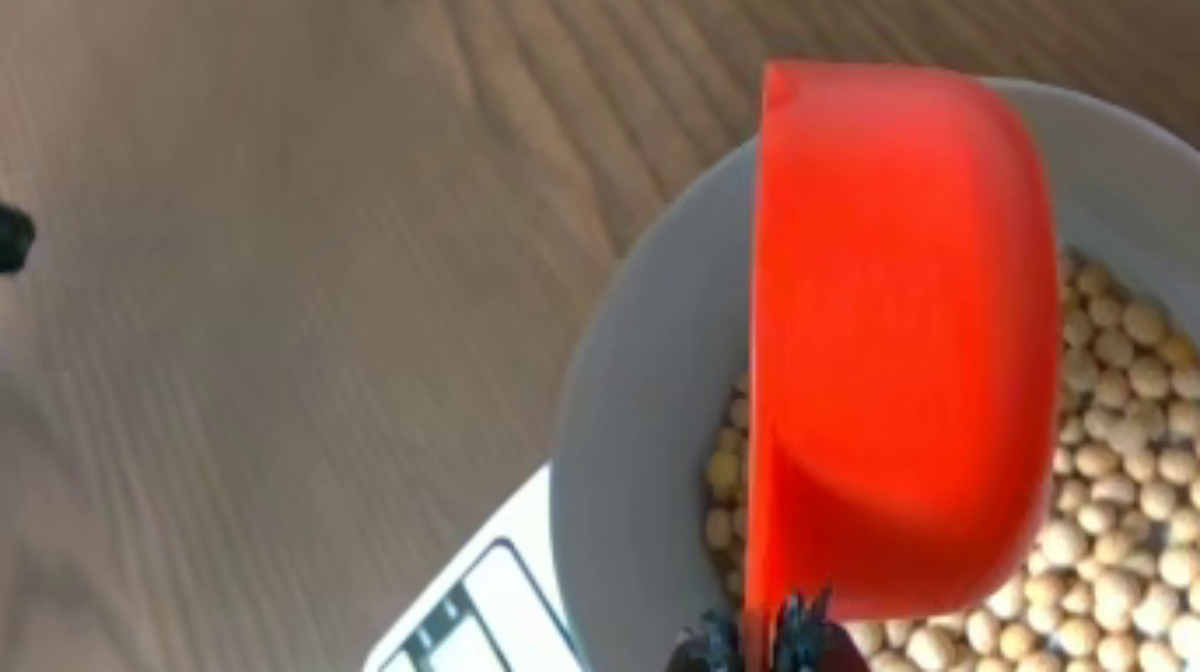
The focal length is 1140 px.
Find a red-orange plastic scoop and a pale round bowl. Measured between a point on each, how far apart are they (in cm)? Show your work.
Red-orange plastic scoop: pixel (907, 288), depth ≈ 10.7 cm
Pale round bowl: pixel (1149, 208), depth ≈ 17.2 cm
Offset across the image ≈ 4.9 cm
Depth offset = 17.2 - 10.7 = 6.5 cm
Straight-line distance = sqrt(offset across the image^2 + depth offset^2) = sqrt(4.9^2 + 6.5^2) = 8.1 cm
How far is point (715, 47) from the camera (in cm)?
31.1
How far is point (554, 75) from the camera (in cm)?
33.4
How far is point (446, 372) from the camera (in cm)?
31.7
